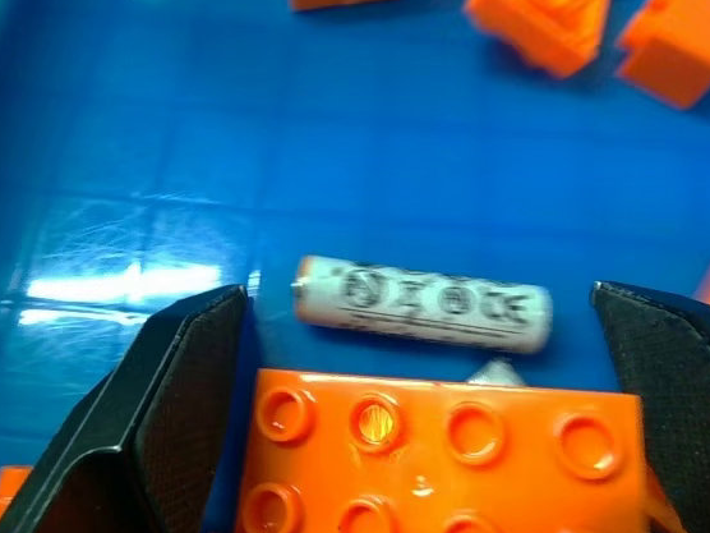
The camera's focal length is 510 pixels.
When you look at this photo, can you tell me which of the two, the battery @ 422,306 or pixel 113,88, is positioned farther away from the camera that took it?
pixel 113,88

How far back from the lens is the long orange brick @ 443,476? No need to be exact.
8 cm

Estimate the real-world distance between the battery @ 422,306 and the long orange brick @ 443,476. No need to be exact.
3 cm

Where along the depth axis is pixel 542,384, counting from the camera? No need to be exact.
10 cm

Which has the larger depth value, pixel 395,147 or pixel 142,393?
pixel 395,147

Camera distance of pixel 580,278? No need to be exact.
11 cm

